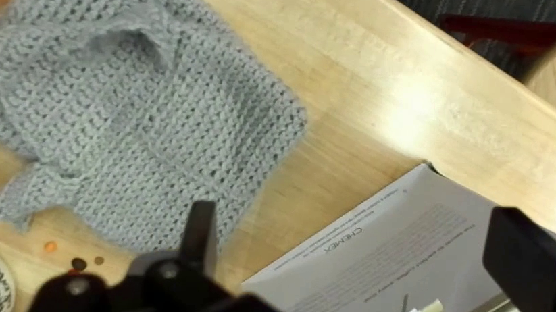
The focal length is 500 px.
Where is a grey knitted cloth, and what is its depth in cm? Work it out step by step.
Pixel: (116, 84)
Opposite edges: (48, 207), (204, 4)
Apparent size = sqrt((204 - 48)^2 + (207 - 4)^2) = 256 px
True size ≈ 15.1 cm
Distance = focal length * true size / apparent size = 500 * 15.1 / 256 = 29.5 cm
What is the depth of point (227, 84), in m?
0.288
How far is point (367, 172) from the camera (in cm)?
34.7
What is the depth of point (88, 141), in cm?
29.8
